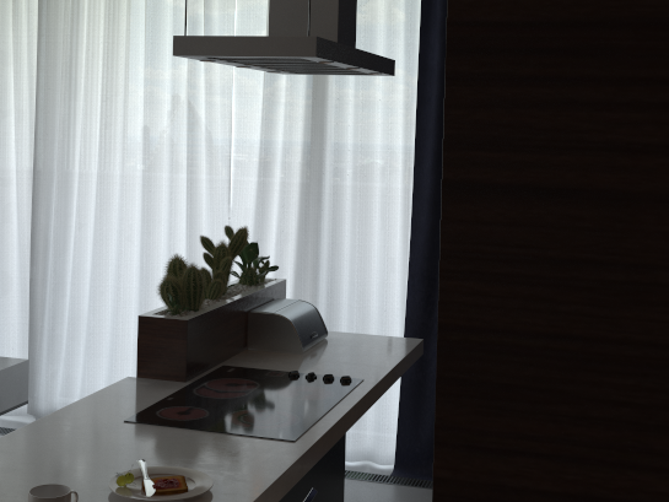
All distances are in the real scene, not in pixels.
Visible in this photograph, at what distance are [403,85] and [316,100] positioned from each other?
422 millimetres

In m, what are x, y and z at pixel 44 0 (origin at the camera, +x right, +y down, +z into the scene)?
(-1.51, -1.30, 5.51)

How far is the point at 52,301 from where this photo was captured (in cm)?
562

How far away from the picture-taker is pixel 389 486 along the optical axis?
16.4 ft

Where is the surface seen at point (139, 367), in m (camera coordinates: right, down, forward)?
(-0.64, 0.38, 3.61)

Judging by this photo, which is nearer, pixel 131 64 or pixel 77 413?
pixel 77 413

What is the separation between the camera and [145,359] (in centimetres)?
360

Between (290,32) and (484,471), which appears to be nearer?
(484,471)

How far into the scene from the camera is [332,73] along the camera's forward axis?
13.2 ft

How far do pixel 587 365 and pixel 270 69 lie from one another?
2.95 metres

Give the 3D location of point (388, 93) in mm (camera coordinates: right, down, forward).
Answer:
(254, -738, 5061)

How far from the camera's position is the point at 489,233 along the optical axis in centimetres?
100

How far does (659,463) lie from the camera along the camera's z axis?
0.98m

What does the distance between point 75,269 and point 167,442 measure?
2.85 metres

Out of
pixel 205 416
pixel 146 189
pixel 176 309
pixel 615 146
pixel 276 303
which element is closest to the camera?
pixel 615 146

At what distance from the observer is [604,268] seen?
977 mm

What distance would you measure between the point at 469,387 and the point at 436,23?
13.3ft

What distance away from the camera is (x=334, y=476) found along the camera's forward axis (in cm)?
440

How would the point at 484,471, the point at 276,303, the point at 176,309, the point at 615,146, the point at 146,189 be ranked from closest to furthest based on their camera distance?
the point at 615,146 < the point at 484,471 < the point at 176,309 < the point at 276,303 < the point at 146,189

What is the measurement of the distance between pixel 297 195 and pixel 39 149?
1.41m

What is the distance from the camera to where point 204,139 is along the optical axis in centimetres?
538

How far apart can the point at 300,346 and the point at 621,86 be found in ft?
10.4

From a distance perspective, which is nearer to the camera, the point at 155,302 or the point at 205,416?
the point at 205,416
